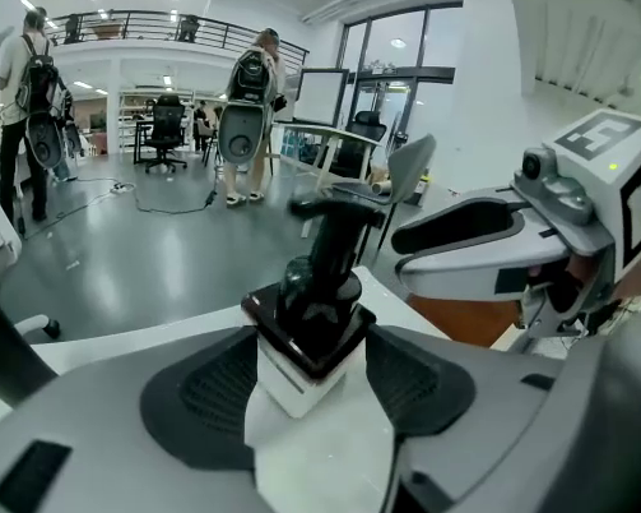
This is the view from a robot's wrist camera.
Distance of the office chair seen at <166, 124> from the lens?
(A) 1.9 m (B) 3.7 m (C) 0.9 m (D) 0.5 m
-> A
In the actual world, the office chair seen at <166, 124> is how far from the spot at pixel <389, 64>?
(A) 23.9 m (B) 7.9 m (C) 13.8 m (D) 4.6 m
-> D
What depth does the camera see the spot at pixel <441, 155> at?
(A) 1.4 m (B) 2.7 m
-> B
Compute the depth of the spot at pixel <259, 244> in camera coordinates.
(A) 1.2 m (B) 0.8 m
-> A
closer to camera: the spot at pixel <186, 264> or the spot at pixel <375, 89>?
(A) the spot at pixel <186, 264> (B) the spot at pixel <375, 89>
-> A
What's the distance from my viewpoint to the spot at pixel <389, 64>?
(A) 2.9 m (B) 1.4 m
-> A
